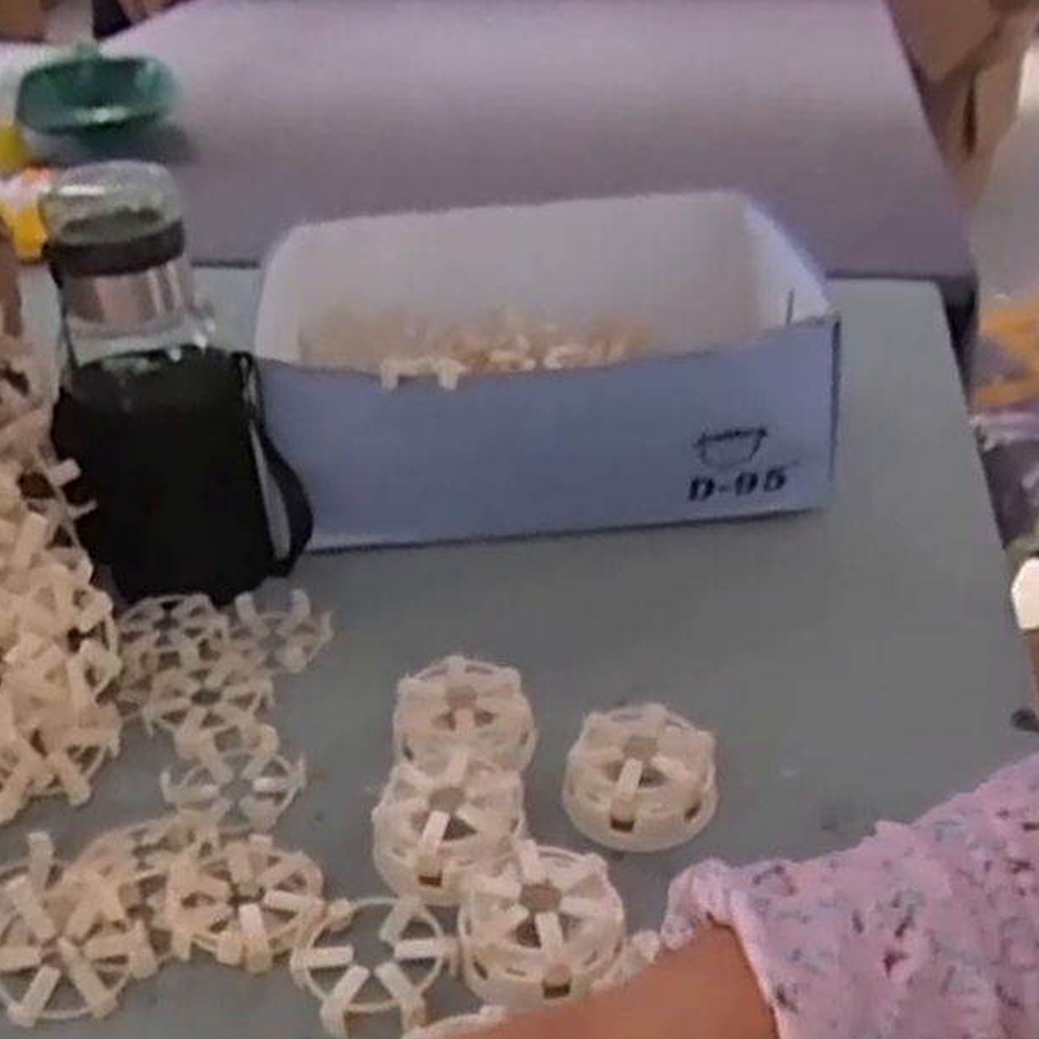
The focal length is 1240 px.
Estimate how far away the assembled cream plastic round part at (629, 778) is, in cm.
55.4
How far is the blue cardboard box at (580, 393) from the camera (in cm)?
78.7
